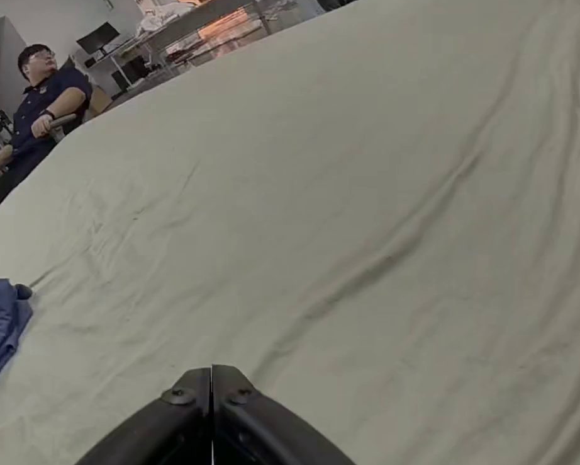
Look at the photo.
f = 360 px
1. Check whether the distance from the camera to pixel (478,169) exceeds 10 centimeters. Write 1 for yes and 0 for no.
1
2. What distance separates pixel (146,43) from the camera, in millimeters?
1966 millimeters.
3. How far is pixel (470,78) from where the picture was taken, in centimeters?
36.0 centimeters.
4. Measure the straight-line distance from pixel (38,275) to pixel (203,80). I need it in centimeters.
64.9 centimeters.
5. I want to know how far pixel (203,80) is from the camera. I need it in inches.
34.0 inches.
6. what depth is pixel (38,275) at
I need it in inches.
17.5 inches.
